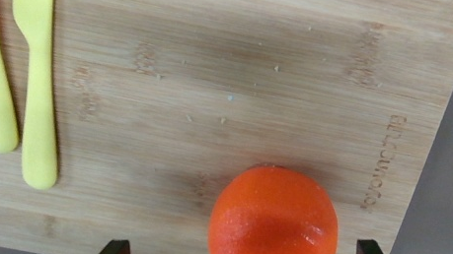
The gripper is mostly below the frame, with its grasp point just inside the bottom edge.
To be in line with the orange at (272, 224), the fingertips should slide 0.5 in right.
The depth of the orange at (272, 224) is 7.7 in.
